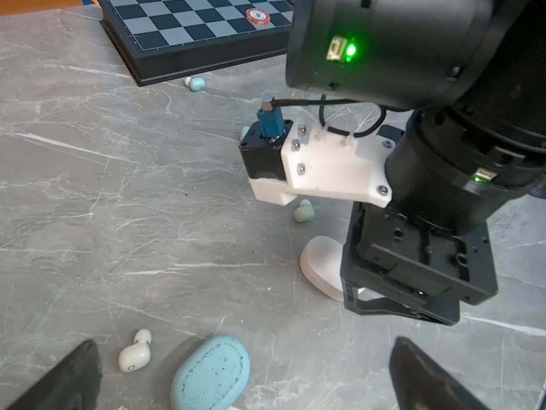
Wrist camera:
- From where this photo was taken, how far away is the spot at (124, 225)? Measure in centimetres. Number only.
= 26.6
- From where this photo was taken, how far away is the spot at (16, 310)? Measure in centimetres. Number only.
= 21.1
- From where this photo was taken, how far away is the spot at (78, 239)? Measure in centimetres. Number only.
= 24.9
